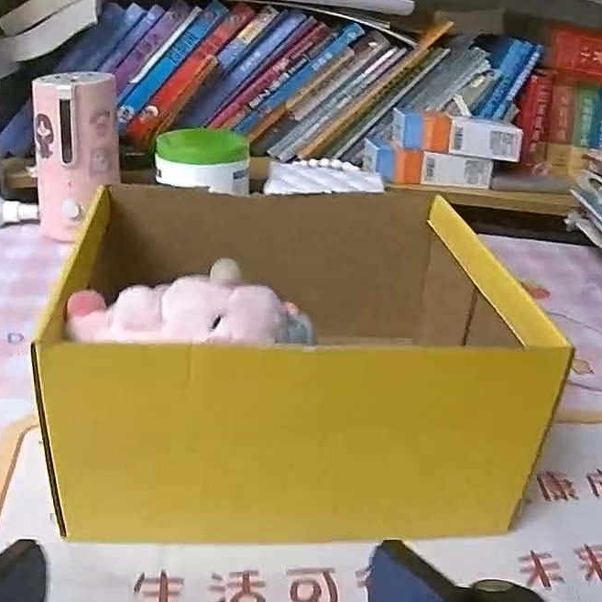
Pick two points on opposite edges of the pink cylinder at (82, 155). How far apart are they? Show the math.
Real size ≈ 8.0 cm
Opposite edges: (35, 158), (117, 154)
Apparent size = √((117 - 35)² + (158 - 154)²) = 82 px
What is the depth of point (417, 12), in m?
0.711
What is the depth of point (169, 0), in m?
0.695
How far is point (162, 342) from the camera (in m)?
0.274
